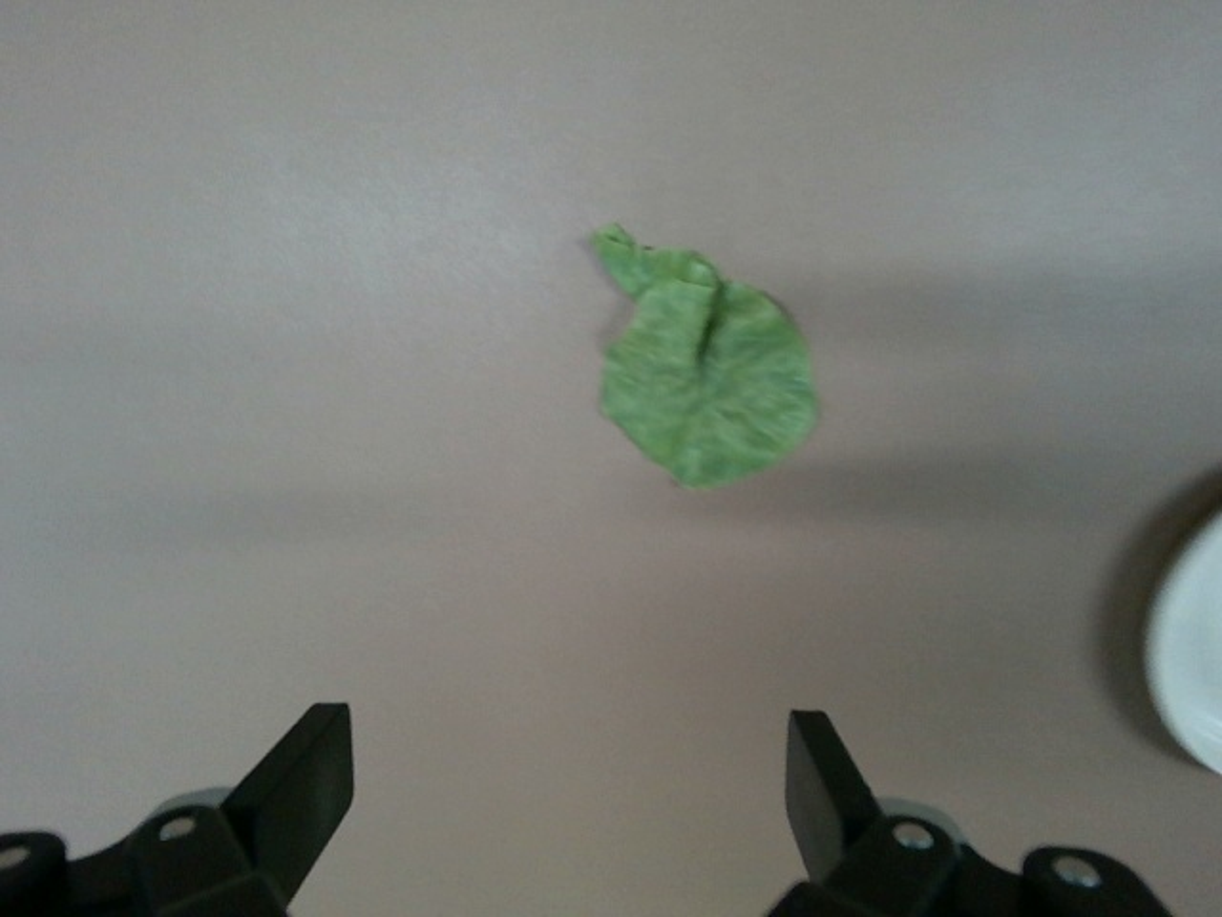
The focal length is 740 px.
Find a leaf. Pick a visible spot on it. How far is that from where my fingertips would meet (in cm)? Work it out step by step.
Where the fingertips would meet: at (570, 746), depth: about 16.4 cm
Leaf: at (707, 377), depth: about 38.9 cm
Ahead = object depth - fingertip depth = 38.9 - 16.4 = 22.5 cm
Right of the fingertips: about 5.8 cm
Down from the fingertips: about -10.9 cm
Straight-line distance = sqrt(ahead^2 + right^2 + down^2) = sqrt(22.5^2 + 5.8^2 + (-10.9)^2) = 25.7 cm
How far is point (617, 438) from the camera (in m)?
0.403
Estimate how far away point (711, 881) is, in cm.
47.2
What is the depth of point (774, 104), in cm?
35.5
